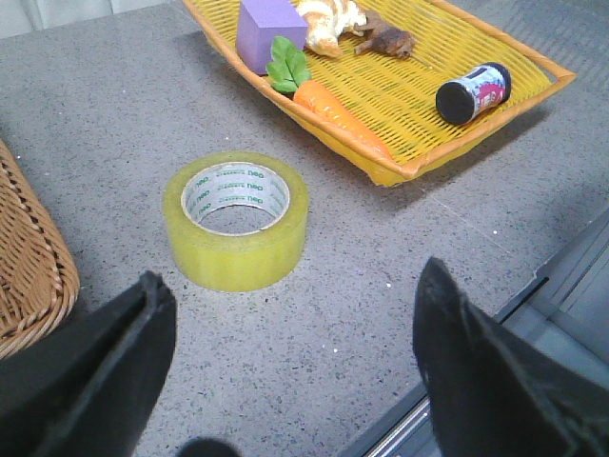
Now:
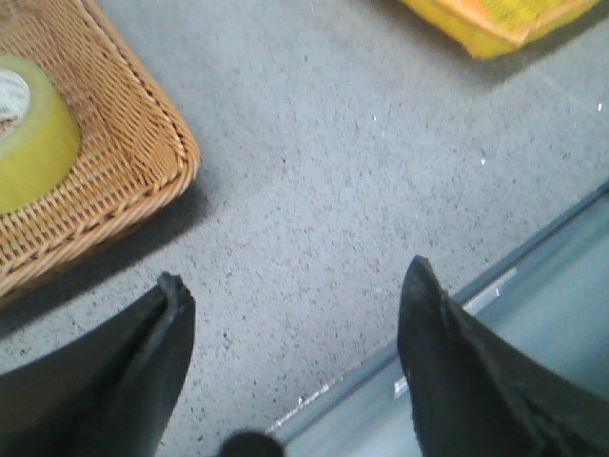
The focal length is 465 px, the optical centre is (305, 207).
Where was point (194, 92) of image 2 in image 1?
[96, 215]
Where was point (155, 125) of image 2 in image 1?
[37, 253]
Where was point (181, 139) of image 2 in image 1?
[60, 270]
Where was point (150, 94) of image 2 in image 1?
[35, 221]
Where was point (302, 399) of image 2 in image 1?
out of view
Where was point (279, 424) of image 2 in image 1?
out of view
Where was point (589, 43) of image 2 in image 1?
[480, 173]
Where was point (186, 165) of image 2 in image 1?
[60, 299]
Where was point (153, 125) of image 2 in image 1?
[35, 253]
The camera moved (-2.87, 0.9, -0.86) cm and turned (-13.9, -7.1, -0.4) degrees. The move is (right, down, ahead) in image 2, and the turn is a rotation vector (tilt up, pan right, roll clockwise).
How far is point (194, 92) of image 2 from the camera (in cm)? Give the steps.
Same point in image 1: (96, 215)
Lens distortion: small
Corrected for the turn = (96, 215) rotated by (13.9, 7.1, 0.4) degrees = (158, 101)
Parallax in x = 158 - 194 = -36 px
Pixels from centre = 158 - 305 = -147 px
Depth = (focal length * move right - pixels from centre * move ahead) / parallax = (465 * (-2.87) - (-147) * (-0.86)) / (-36) = (-1334.55 - 126.42) / (-36) = -1460.97 / (-36) = 40.6 cm
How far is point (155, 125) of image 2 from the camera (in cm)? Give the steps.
Same point in image 1: (37, 253)
Lens distortion: small
Corrected for the turn = (37, 253) rotated by (13.9, 7.1, 0.4) degrees = (108, 138)
Parallax in x = 108 - 155 = -47 px
Pixels from centre = 108 - 305 = -197 px
Depth = (focal length * move right - pixels from centre * move ahead) / parallax = (465 * (-2.87) - (-197) * (-0.86)) / (-47) = (-1334.55 - 169.42) / (-47) = -1503.97 / (-47) = 32.0 cm
